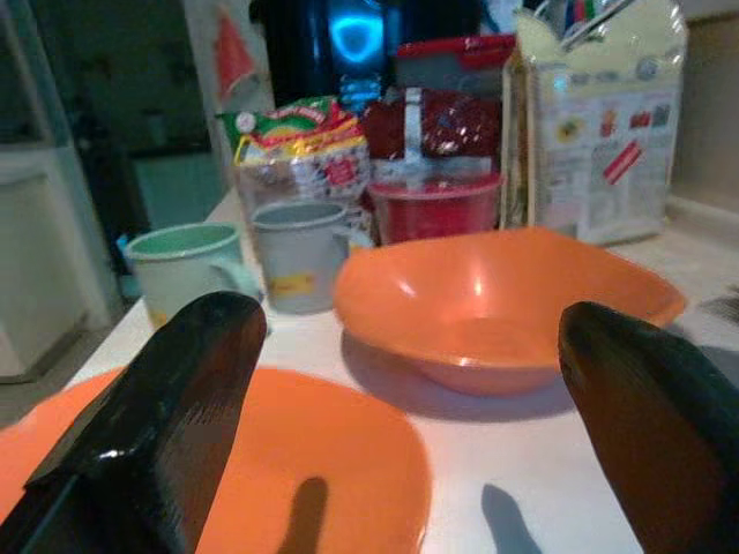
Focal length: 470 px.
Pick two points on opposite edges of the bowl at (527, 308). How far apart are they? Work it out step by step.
Physical span ≈ 17.4 cm
Edge pixels: (343, 331), (678, 290)
Span in pixels = √((678 − 343)² + (331 − 290)²) = 337 px
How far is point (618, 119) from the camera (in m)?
0.42
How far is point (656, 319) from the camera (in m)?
0.22
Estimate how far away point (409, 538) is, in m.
0.17
